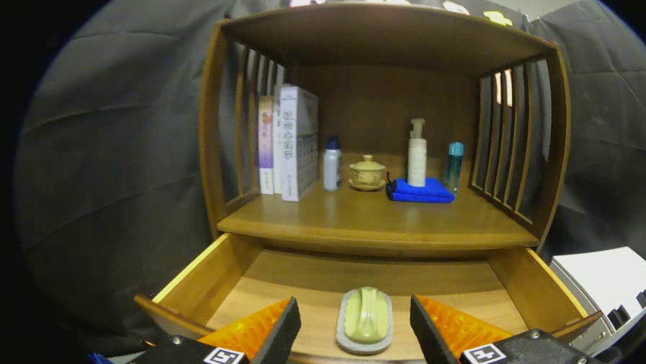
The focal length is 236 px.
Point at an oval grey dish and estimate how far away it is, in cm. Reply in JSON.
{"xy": [351, 343], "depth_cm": 24.1}
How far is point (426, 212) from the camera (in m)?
0.424
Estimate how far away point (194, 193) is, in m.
0.784
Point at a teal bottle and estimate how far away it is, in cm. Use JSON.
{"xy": [456, 164], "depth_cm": 51.8}
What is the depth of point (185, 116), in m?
0.697
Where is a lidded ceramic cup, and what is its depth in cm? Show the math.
Pixel: (367, 173)
Edge pixels: (348, 172), (385, 173)
Apparent size = √((385 - 348)² + (173 - 172)²) = 37 px
Physical size ≈ 8.2 cm
Distance = focal length × physical size / apparent size = 236 × 8.2 / 37 = 52.3 cm
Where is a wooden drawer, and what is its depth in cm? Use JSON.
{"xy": [208, 278], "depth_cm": 27.3}
